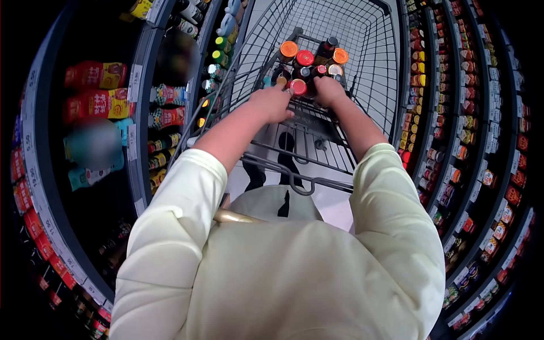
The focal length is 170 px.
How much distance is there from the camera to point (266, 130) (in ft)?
3.86

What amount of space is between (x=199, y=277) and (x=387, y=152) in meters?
0.33

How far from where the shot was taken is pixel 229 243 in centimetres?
19.9

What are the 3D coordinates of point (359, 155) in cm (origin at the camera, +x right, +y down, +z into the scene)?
(16.4, -2.2, 31.6)

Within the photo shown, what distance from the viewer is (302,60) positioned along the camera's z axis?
1.769ft

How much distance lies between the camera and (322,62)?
0.56m

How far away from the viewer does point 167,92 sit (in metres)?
0.48

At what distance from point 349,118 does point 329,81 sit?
14.4 cm

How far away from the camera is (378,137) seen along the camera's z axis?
296 millimetres

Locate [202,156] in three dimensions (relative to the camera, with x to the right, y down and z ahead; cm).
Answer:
(-9.0, -1.3, 19.6)

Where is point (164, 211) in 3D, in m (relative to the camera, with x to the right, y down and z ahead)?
(-0.114, 0.045, 0.145)

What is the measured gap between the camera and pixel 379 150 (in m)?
0.27

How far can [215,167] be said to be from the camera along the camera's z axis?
205mm

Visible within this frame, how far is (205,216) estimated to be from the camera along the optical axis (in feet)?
0.62
